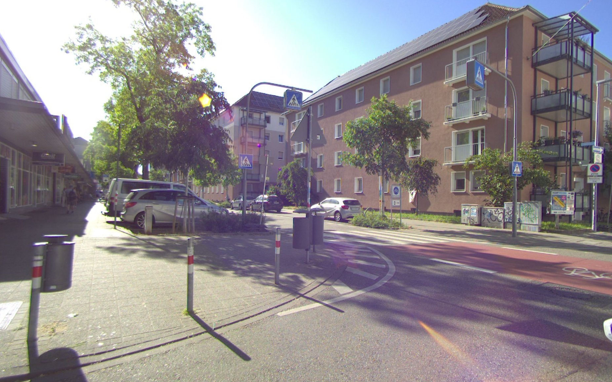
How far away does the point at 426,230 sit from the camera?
568 inches

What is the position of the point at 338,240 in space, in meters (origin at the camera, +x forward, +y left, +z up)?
(9.96, -1.00, -1.45)

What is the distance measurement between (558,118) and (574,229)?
33.7 feet

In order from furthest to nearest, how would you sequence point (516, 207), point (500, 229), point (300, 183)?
point (300, 183), point (516, 207), point (500, 229)

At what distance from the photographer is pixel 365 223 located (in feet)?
56.4

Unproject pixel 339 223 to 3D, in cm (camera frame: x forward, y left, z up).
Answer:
(1605, -164, -156)

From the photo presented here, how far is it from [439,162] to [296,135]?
19841mm

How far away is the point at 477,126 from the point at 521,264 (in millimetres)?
17330

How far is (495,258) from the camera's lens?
25.2ft

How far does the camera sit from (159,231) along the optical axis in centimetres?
1107

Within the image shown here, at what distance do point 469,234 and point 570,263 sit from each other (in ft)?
19.5

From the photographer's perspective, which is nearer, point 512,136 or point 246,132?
point 512,136

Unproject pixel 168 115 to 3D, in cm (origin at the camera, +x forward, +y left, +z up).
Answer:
(1062, 450, 237)

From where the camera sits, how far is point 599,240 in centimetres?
1248

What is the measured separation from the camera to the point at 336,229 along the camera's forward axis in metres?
13.3

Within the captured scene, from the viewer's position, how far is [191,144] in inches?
410

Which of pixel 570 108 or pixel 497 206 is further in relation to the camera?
pixel 570 108

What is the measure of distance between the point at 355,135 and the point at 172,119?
973cm

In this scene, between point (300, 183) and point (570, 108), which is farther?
point (300, 183)

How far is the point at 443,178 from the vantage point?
23.6 meters

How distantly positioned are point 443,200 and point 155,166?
19.3 meters

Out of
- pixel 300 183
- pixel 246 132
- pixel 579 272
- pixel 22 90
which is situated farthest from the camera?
pixel 246 132

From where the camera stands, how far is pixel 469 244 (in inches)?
401
